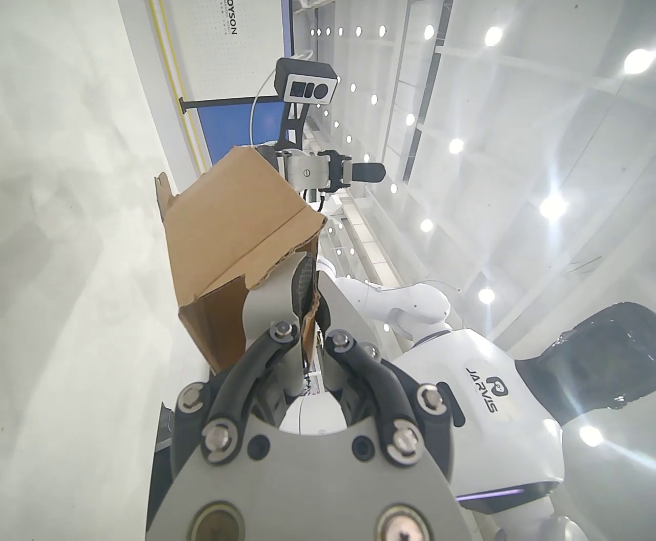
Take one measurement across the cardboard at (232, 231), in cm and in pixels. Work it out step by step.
Actual span ≈ 7.8 cm
Edges: (175, 291), (283, 179)
Apparent span = √((283 − 175)² + (291 − 179)²) = 156 px
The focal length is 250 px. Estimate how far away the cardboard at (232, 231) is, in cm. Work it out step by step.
Depth = focal length × actual span / apparent span = 250 × 7.8 / 156 = 12.5 cm
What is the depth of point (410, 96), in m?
4.980
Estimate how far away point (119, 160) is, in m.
0.316
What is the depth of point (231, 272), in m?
0.111
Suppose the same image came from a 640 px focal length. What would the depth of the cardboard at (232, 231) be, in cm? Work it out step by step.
Depth = focal length × actual span / apparent span = 640 × 7.8 / 156 = 32.0 cm
